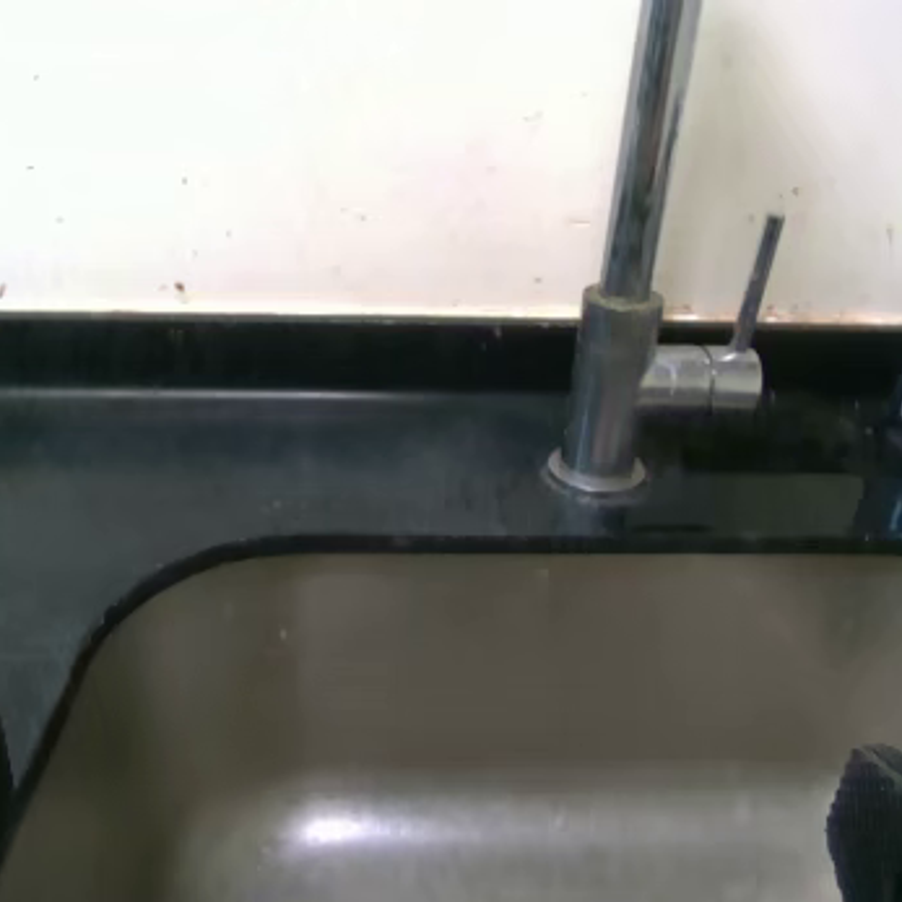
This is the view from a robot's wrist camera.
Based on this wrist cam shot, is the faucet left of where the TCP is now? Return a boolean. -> false
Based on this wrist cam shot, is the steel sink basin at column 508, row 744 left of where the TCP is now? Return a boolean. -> false
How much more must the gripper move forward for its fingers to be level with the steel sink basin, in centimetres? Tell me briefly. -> 26.4 centimetres along the approach axis.
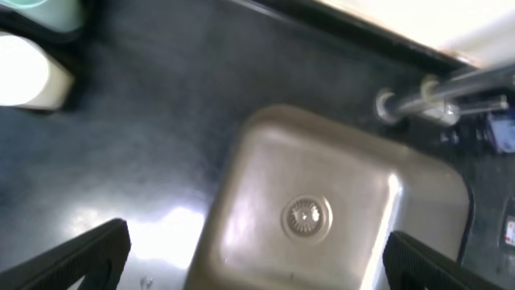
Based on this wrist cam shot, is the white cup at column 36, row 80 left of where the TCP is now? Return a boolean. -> true
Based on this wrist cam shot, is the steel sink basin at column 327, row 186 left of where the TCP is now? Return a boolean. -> false
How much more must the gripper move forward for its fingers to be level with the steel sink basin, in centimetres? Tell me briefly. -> 28.3 centimetres along the approach axis.
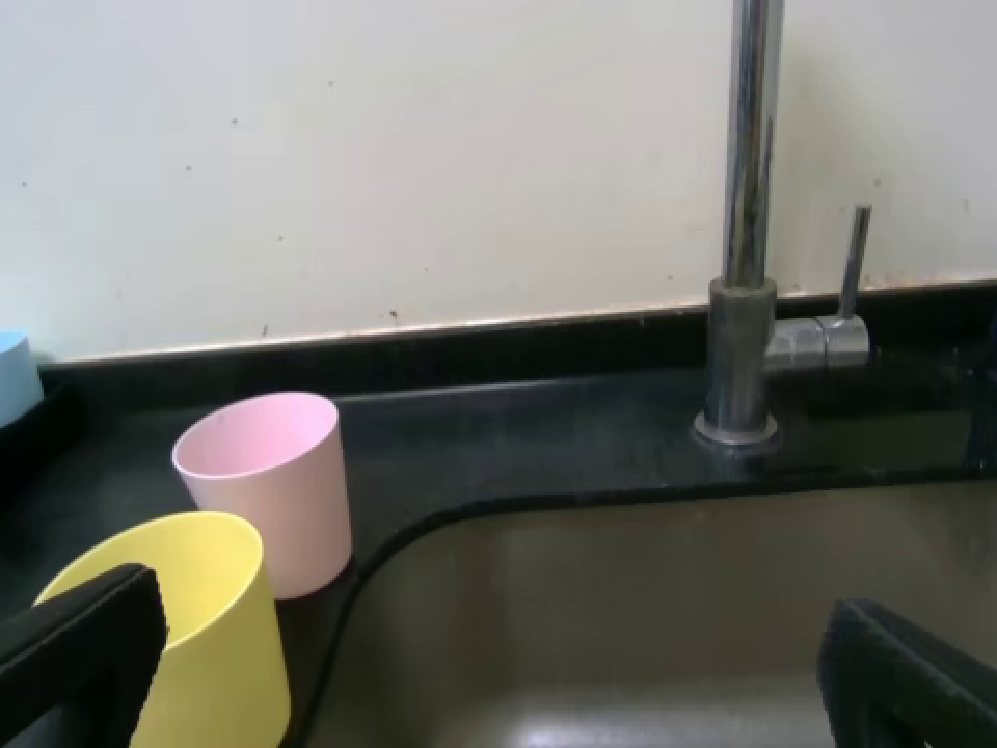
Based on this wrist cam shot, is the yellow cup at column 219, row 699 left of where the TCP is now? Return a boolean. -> true
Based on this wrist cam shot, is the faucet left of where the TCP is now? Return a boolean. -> false
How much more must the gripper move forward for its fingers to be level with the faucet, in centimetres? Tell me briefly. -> 28.0 centimetres along the approach axis.
